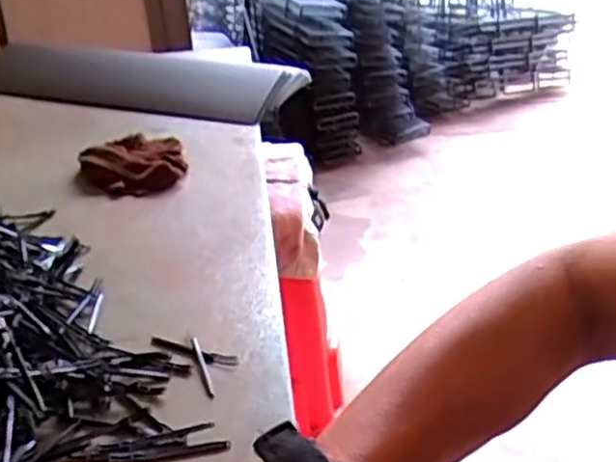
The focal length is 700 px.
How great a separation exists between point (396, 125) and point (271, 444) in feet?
5.841

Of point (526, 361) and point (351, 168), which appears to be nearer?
point (526, 361)

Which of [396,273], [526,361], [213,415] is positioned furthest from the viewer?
[396,273]

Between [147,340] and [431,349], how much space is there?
0.405 m

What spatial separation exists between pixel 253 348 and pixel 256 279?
117 mm

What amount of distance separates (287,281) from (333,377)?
255 millimetres

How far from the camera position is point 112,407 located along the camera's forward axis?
24.01 inches

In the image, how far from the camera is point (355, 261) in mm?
1680

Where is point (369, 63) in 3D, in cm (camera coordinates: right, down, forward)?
(16.7, -45.8, 189.9)

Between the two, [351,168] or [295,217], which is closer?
[295,217]

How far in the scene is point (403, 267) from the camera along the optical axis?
5.476ft

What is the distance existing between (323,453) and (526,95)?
2.268m

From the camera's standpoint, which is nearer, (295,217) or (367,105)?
(295,217)

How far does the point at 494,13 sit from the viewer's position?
218.0 cm

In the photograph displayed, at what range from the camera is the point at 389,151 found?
2.071 m

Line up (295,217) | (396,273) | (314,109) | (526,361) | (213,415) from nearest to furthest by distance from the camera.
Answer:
(526,361)
(213,415)
(295,217)
(396,273)
(314,109)

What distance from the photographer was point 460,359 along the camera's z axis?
1.089ft

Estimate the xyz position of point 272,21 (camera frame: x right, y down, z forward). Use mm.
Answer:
(-93, -557, 1862)

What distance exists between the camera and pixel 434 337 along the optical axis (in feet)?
1.147

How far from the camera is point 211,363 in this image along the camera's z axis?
650 millimetres

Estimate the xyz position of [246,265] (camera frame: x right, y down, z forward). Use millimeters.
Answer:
(-69, 39, 781)

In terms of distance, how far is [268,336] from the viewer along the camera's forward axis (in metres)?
0.681

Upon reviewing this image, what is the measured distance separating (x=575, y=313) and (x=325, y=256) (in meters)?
1.351
